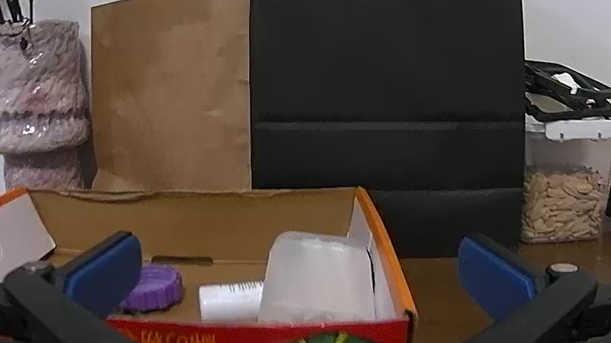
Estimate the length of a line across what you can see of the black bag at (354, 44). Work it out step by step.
Physical size: about 25.1 cm
Edge pixels: (250, 44), (523, 44)
Size in pixels = 523 - 250 = 273 px
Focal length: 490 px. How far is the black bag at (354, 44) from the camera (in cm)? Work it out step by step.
Depth = focal length * physical size / size in pixels = 490 * 25.1 / 273 = 45.1 cm
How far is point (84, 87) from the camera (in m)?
0.57
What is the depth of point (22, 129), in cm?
47.7
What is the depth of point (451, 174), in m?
0.43
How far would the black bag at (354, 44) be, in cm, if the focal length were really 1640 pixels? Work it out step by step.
Depth = focal length * physical size / size in pixels = 1640 * 25.1 / 273 = 150.8 cm
